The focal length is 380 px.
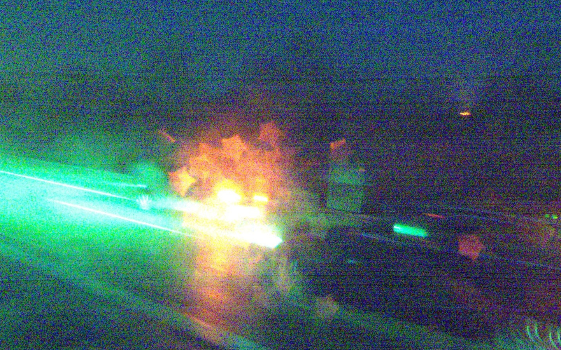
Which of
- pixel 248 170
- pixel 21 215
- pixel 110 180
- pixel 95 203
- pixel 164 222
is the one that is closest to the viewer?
pixel 21 215

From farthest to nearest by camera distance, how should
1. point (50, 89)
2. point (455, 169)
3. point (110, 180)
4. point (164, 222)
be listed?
1. point (50, 89)
2. point (110, 180)
3. point (455, 169)
4. point (164, 222)

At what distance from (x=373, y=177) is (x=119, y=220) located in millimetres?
13284

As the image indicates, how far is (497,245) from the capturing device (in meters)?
3.96

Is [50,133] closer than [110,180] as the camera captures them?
No

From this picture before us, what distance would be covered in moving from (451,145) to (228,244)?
56.5 feet

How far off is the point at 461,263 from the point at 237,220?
7508mm

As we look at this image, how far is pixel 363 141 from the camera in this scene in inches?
973

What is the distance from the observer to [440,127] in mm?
20635

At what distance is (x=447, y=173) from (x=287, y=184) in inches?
346

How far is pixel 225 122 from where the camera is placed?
99.3 feet

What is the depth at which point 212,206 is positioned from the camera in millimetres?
11038

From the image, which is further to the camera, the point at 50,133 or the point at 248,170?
the point at 50,133

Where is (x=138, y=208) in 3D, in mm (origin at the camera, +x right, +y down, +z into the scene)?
(-4643, 1055, 13068)

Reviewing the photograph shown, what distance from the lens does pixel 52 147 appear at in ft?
118

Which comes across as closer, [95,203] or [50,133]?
[95,203]

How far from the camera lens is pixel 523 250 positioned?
3634mm

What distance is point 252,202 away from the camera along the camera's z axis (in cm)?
1040

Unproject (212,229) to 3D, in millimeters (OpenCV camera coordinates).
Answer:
(-1826, 1422, 10590)

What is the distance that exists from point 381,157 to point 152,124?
61.8ft

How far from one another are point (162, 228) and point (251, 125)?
726 inches

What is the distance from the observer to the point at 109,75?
1185 inches

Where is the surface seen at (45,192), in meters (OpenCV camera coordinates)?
(-8.04, 0.61, 14.01)
